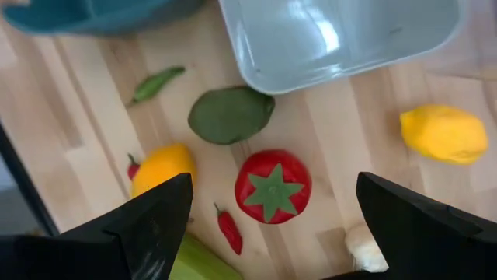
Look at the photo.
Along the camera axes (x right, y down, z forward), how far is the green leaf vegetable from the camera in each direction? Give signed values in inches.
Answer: (-0.6, -0.8, 8.1)
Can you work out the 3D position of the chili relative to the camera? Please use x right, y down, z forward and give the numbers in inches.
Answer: (-0.9, 3.6, 10.4)
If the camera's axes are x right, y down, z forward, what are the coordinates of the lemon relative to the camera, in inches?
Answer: (6.1, -0.2, 7.9)
